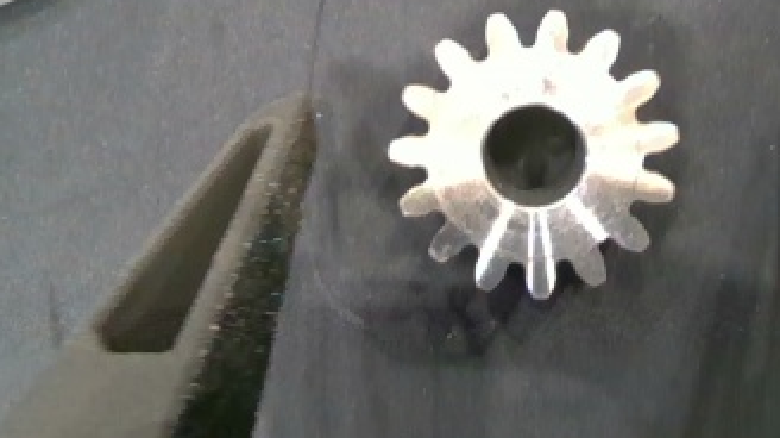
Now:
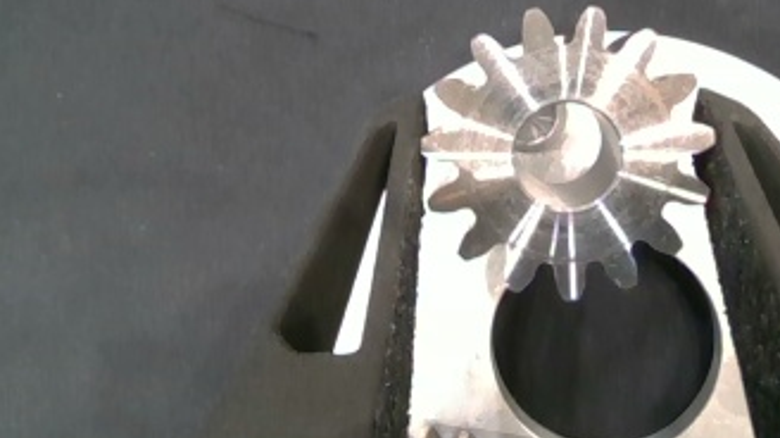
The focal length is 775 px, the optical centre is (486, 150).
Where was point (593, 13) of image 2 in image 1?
moved
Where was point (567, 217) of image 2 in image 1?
moved
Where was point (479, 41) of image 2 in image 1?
moved
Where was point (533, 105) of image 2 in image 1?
moved
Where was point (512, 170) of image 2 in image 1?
moved
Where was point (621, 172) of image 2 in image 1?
moved
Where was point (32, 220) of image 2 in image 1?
out of view
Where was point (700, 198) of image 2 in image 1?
on the gripper
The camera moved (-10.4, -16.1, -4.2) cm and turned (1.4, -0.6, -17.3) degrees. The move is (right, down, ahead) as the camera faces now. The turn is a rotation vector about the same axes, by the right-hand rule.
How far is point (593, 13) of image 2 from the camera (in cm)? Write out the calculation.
Same point in image 1: it moved, so can't triangulate
Depth by eye ≈ 11.1 cm
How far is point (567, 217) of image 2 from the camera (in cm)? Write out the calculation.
Same point in image 1: it moved, so can't triangulate
Depth by eye ≈ 10.9 cm
